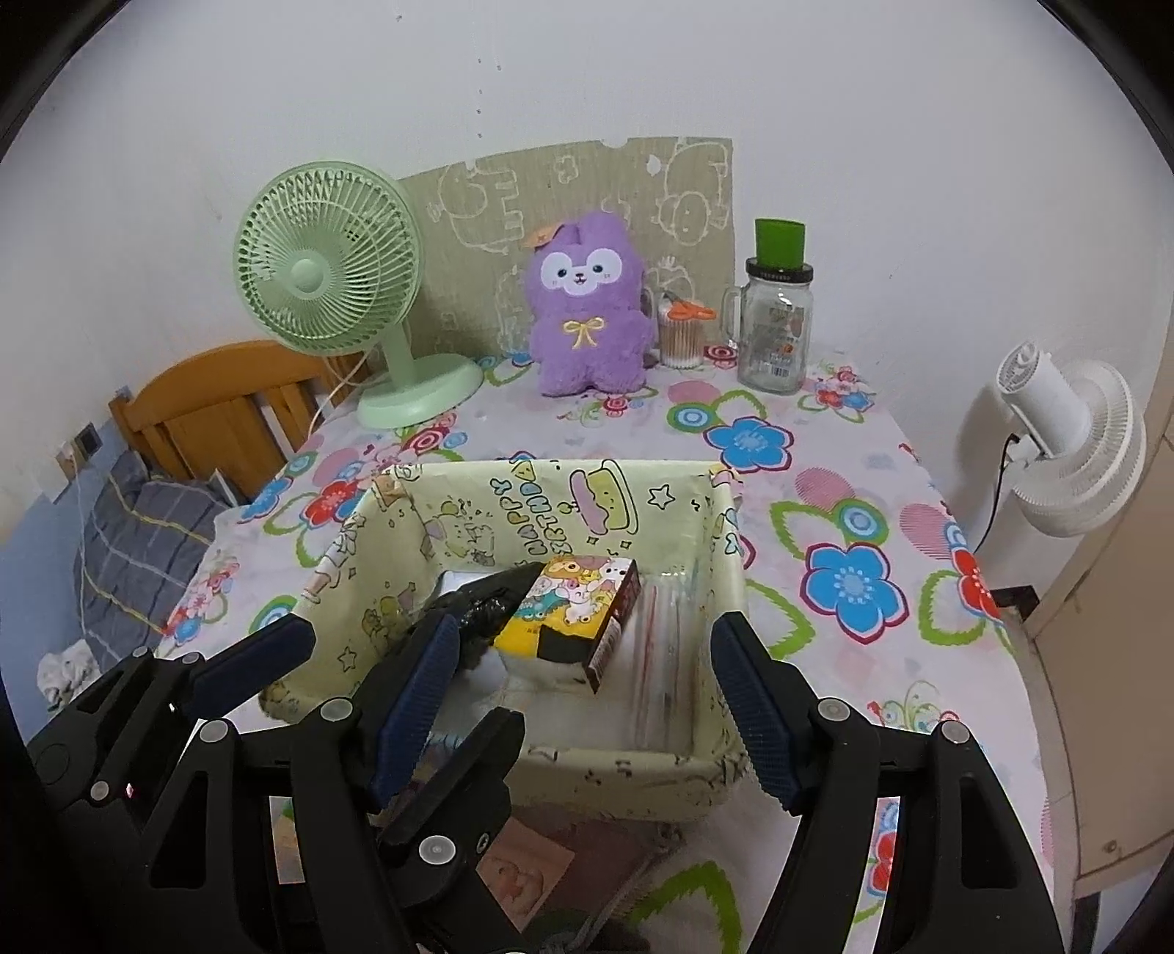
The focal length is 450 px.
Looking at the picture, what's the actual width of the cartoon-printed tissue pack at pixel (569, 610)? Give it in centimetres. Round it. approx. 5 cm
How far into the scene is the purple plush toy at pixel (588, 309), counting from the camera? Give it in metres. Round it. approx. 0.45 m
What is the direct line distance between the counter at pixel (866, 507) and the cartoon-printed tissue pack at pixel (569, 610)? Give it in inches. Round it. approx. 10 in
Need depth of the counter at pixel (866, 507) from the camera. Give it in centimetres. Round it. approx. 31 cm
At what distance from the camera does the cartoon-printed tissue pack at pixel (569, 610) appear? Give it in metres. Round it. approx. 0.21 m
